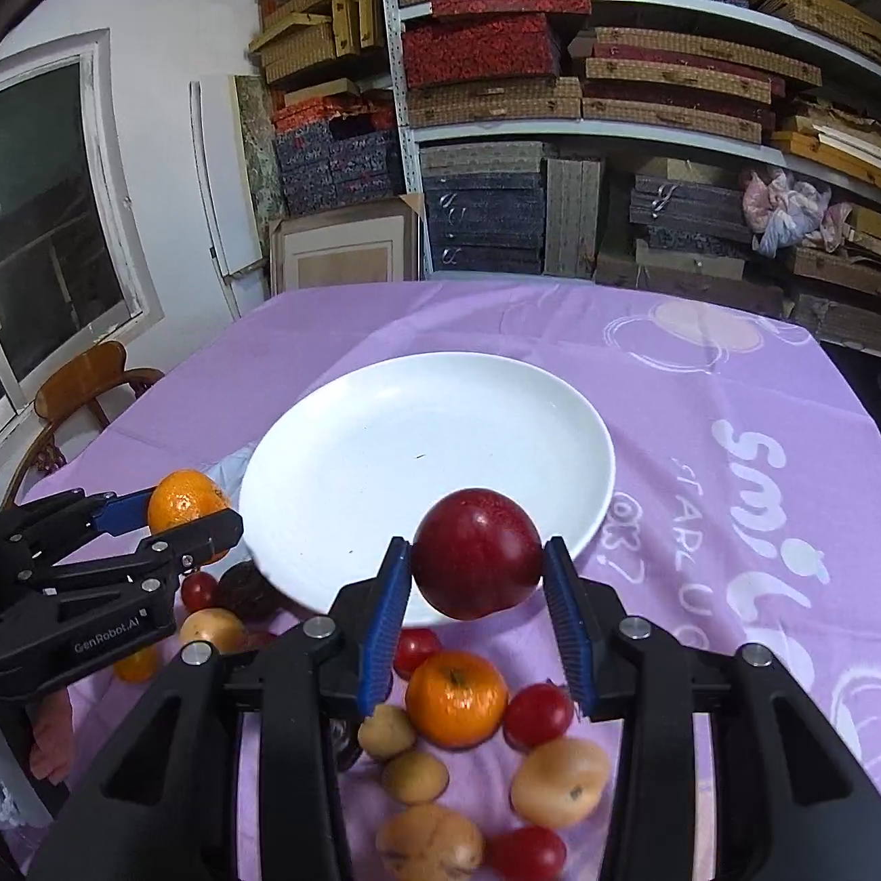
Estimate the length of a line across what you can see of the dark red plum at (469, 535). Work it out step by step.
Physical size ~ 3.8 cm
Opposite edges: (454, 492), (496, 613)
Size in pixels = sqrt((496 - 454)**2 + (613 - 492)**2) = 128 px
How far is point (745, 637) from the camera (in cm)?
18.4
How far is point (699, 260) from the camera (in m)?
1.034
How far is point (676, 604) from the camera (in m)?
0.205
